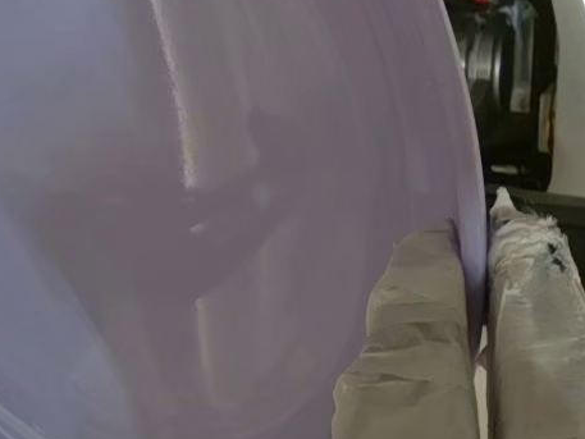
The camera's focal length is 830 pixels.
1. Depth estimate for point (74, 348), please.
22.1 centimeters from the camera.
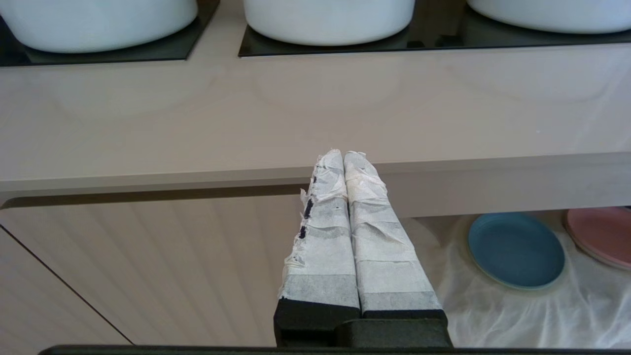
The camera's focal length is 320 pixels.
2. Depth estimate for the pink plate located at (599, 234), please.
74.2 centimeters from the camera.
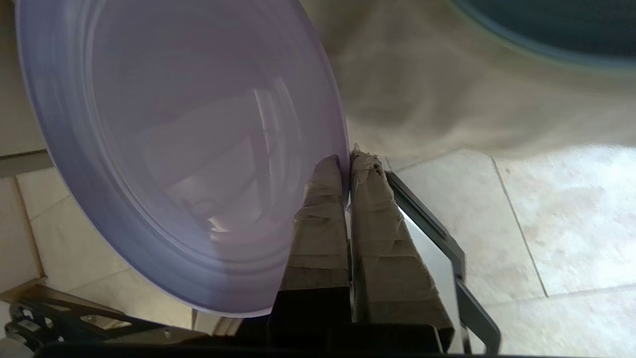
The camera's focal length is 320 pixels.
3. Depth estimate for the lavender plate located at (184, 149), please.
20.8 centimeters from the camera.
